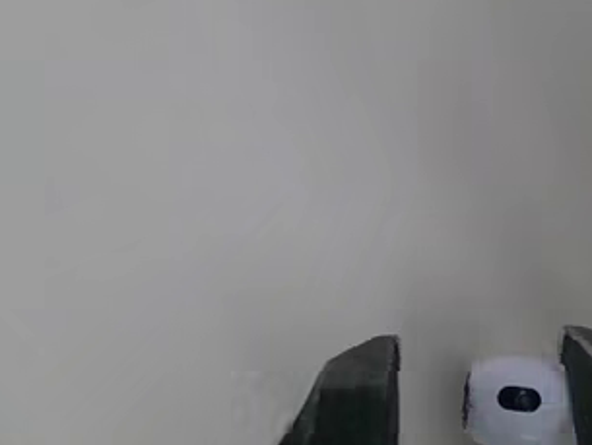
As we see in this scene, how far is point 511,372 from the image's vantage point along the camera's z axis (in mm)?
98

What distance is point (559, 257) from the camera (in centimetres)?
11.3

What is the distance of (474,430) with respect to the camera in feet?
0.329

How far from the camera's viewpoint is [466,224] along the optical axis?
116mm

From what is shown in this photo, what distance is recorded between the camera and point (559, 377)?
94 millimetres

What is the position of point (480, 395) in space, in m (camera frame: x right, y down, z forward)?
(0.025, 0.023, 0.099)

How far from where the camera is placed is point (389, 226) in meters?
0.118

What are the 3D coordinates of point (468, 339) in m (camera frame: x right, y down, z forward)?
(0.027, 0.018, 0.115)

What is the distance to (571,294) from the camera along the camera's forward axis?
112 millimetres

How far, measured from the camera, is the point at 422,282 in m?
0.116

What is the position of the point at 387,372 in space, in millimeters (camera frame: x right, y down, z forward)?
(10, 16, 80)

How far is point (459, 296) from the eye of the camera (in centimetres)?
11.5
